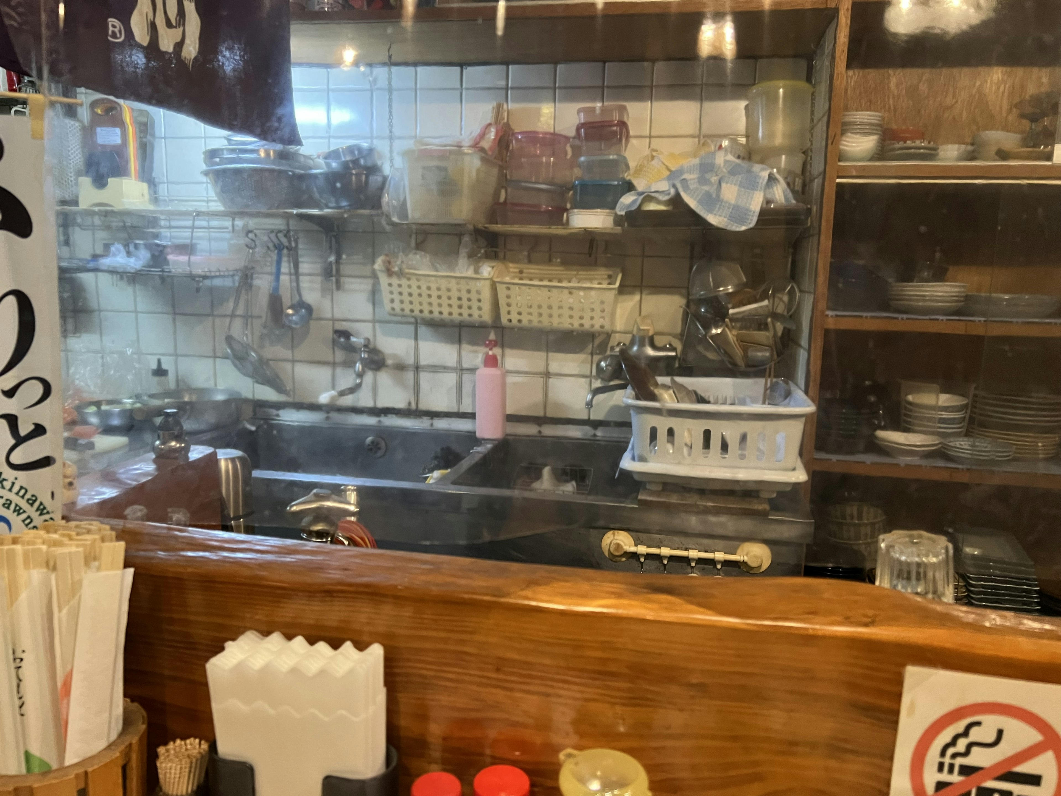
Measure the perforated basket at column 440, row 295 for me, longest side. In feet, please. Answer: 0.9
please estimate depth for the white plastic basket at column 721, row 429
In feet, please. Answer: 5.4
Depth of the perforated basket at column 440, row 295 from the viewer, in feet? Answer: 6.7
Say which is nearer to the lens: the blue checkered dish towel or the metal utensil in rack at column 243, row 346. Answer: blue checkered dish towel
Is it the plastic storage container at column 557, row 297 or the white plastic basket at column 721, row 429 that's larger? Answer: white plastic basket
